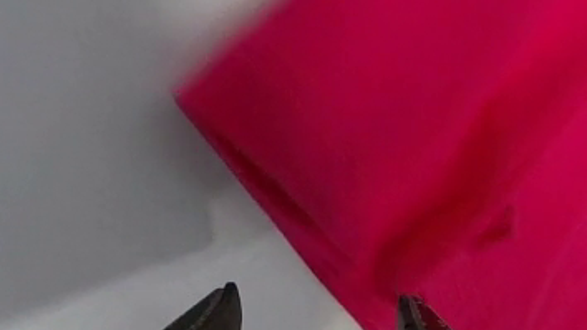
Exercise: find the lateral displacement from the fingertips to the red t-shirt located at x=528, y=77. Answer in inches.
2.3 in right
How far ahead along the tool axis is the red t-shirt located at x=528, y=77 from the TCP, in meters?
0.074 m
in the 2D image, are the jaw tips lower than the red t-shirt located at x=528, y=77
yes
